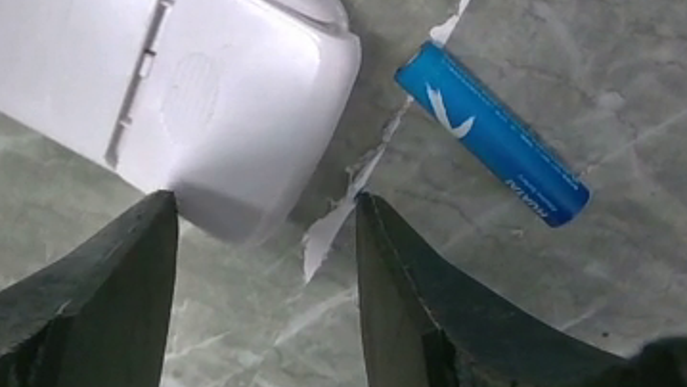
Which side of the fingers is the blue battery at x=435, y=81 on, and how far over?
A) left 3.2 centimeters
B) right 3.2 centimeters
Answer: B) right 3.2 centimeters
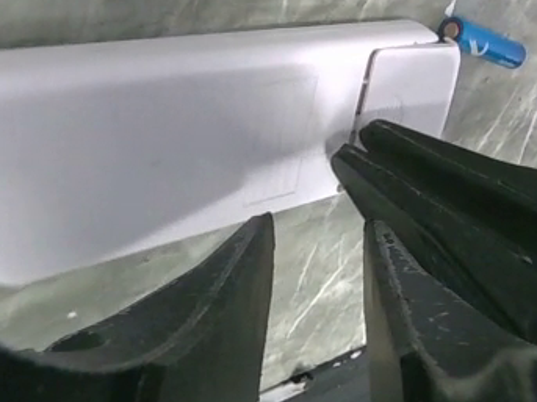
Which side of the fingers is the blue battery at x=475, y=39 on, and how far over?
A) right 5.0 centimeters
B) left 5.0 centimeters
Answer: A) right 5.0 centimeters
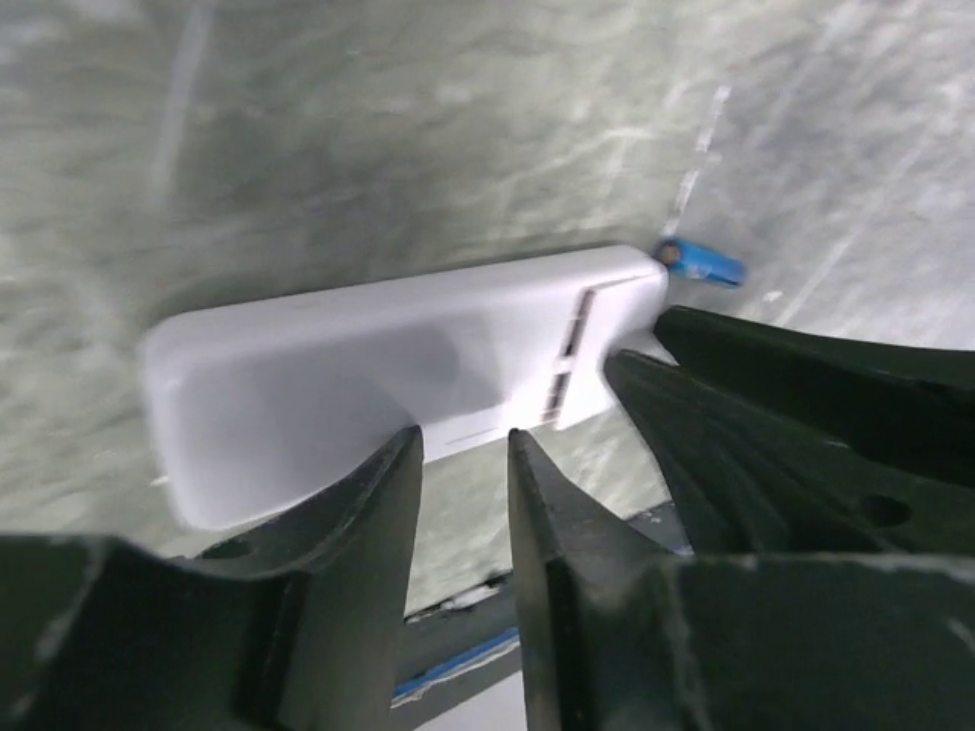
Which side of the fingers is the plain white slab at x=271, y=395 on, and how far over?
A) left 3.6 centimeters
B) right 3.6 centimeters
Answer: A) left 3.6 centimeters
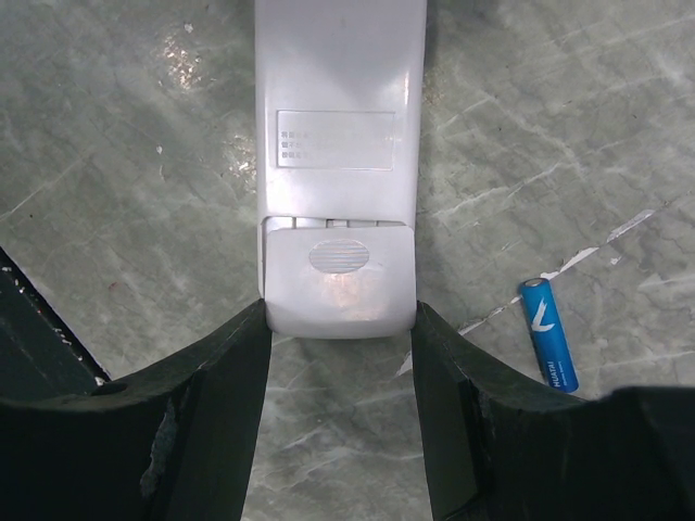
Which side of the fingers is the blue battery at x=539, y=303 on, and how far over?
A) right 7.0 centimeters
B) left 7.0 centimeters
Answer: A) right 7.0 centimeters
